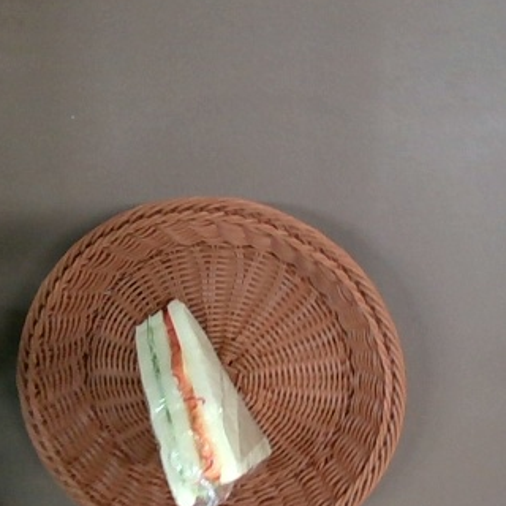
> If you need the longer item, which of the basket at (291, 315) or the sandwich should you not choose?
[A] the sandwich
[B] the basket
A
> From one position equally far from both, which of the sandwich or the basket at (291, 315) would still fit entirely in the frame at a tighter zoom?
[A] the sandwich
[B] the basket
A
